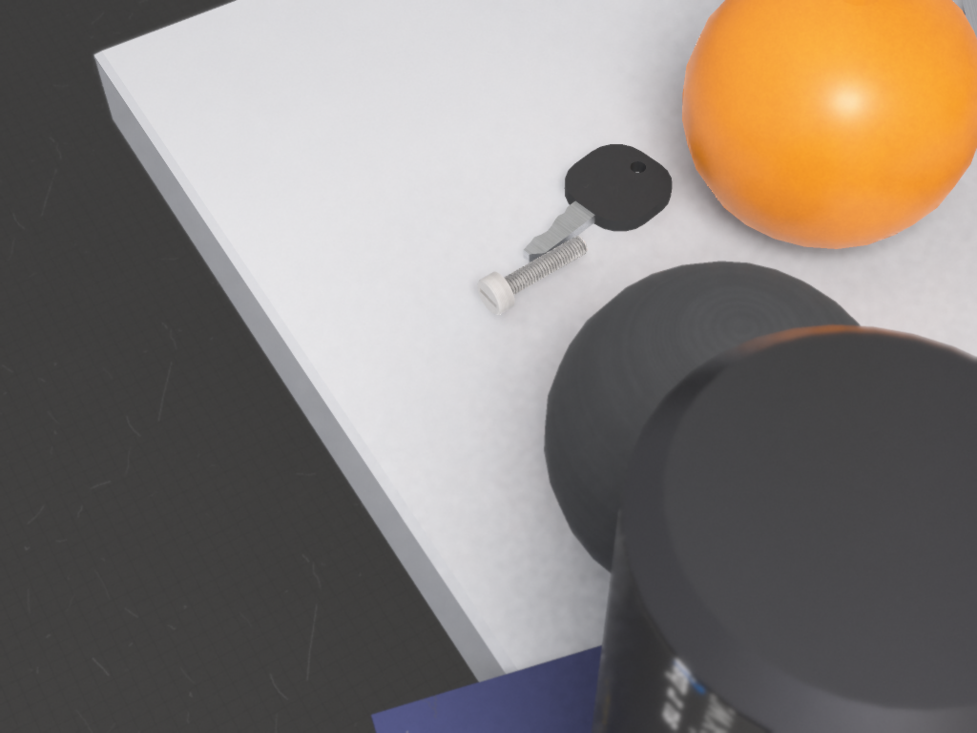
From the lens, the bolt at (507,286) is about thirteen inches away.
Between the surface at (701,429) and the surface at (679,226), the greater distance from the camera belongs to the surface at (679,226).
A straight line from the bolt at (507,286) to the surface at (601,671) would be six inches long.
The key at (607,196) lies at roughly fourteen inches from the camera.
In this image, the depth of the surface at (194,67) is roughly fifteen inches.
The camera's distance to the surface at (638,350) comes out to ten inches.
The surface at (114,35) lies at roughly fifty-three inches from the camera.
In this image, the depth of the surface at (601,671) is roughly seven inches.
